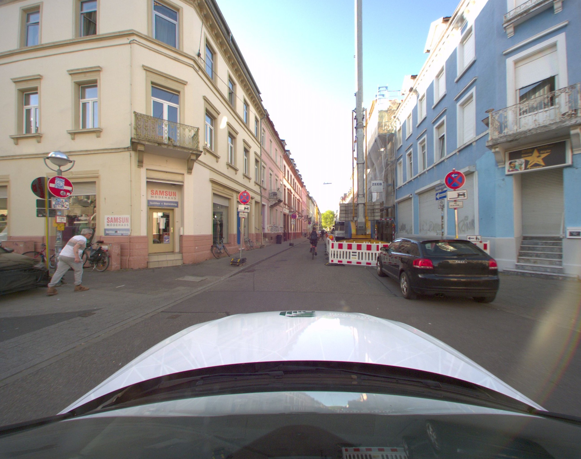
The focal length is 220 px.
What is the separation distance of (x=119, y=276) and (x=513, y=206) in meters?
13.5

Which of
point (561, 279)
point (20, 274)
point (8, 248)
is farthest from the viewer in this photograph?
point (561, 279)

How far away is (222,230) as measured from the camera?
14.5m

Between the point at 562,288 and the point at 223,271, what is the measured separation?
10188mm

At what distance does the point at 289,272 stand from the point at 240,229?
8193 millimetres

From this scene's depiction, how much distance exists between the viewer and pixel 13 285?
4816 millimetres

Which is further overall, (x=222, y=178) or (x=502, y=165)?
(x=222, y=178)

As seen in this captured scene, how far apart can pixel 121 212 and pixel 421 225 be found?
52.4 ft

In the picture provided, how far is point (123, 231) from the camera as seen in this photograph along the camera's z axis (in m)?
8.52

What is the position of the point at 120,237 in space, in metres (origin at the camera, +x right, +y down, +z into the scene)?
(-6.77, 0.37, 8.46)

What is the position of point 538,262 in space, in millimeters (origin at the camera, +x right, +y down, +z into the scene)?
(7922, 1082, 7047)

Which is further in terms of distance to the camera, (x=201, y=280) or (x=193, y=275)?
(x=193, y=275)

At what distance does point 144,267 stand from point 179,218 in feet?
8.48

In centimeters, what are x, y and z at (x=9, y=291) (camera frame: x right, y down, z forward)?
(-626, 136, 478)

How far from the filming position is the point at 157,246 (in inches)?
386

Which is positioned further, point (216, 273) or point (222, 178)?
point (222, 178)

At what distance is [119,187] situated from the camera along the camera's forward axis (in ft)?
28.0

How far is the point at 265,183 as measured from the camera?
2103 centimetres

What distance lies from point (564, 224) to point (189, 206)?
1317cm

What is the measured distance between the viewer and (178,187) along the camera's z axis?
33.1ft

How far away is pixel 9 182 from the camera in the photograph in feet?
30.8

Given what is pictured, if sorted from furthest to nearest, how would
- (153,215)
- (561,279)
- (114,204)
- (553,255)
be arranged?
(153,215), (114,204), (553,255), (561,279)

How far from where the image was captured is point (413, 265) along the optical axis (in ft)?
15.7
